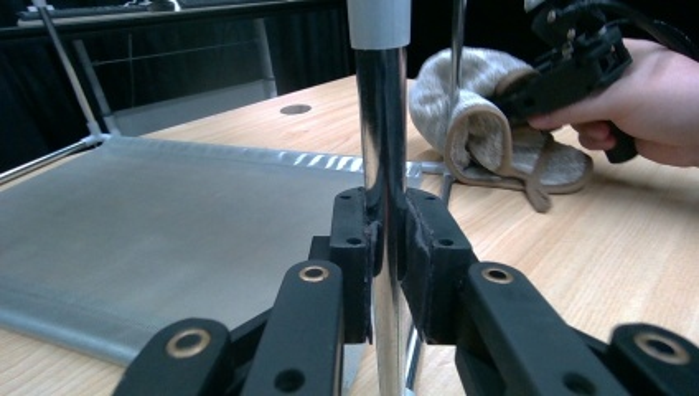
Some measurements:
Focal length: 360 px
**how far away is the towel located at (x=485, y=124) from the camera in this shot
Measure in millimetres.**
Estimated at 321mm.

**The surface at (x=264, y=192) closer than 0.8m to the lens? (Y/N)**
Y

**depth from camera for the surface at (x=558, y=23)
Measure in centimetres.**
Somewhere near 28.5cm.

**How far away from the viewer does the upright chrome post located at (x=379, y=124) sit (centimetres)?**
Its depth is about 8.4cm.

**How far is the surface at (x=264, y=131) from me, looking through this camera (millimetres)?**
493mm, roughly.

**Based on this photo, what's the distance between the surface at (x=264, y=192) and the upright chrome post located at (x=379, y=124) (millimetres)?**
285mm or so.

